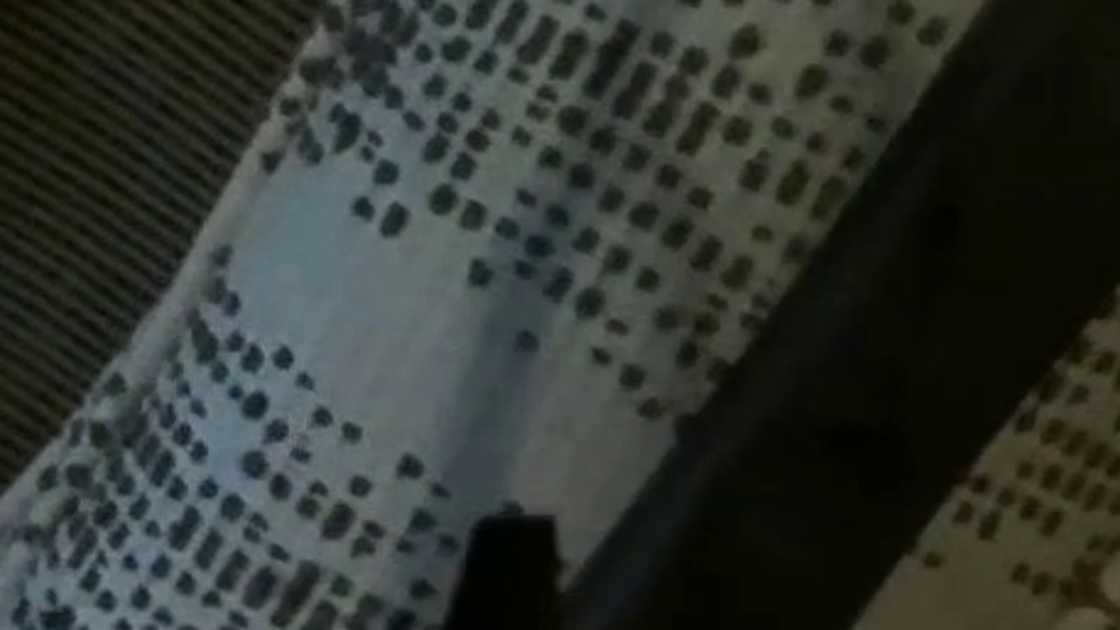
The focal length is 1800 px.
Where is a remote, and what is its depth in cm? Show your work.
Location: (934, 285)
Opposite edges: (768, 318), (966, 472)
Size in pixels = sqrt((966 - 768)**2 + (472 - 318)**2) = 251 px
True size ~ 4.8 cm
Distance from the camera = focal length * true size / size in pixels = 1800 * 4.8 / 251 = 34.4 cm
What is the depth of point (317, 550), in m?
0.347
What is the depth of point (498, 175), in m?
0.330
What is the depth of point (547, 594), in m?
0.143
